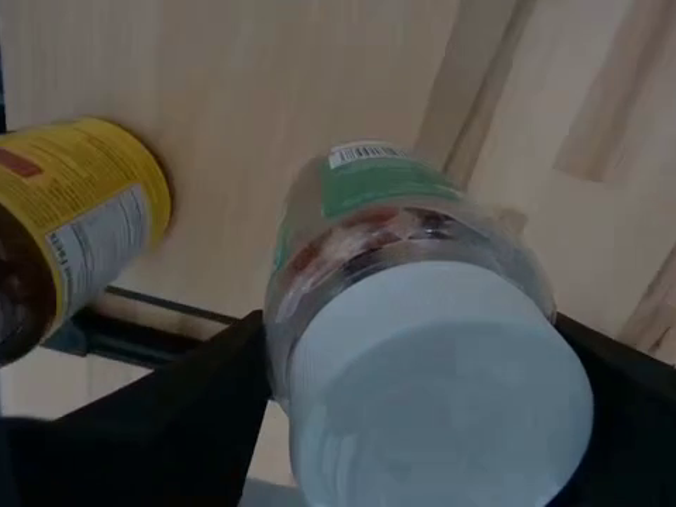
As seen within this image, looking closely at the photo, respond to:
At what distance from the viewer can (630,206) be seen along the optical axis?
26.0cm

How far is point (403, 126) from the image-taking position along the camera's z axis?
8.45 inches

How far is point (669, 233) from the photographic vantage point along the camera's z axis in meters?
0.264

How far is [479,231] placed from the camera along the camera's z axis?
9.5cm

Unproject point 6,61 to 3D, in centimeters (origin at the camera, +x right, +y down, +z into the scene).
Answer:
(-15.3, -8.9, 22.2)

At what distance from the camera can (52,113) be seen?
230mm

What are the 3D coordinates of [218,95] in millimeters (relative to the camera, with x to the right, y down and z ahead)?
(-55, -74, 218)

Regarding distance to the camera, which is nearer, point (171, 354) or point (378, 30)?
point (378, 30)

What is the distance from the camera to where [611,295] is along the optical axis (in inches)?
11.22

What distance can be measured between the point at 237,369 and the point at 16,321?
4.30 inches

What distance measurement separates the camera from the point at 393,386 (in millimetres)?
72

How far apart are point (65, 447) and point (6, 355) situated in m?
0.140

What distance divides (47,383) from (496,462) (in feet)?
1.280

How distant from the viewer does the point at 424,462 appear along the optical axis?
0.076 metres

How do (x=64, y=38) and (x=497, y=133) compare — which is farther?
(x=497, y=133)

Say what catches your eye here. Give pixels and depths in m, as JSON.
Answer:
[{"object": "amber yellow-labelled bottle", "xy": [37, 247], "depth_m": 0.152}, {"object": "cap", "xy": [440, 380], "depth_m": 0.072}]

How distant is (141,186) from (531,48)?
0.207 metres

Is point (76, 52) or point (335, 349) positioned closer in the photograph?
point (335, 349)
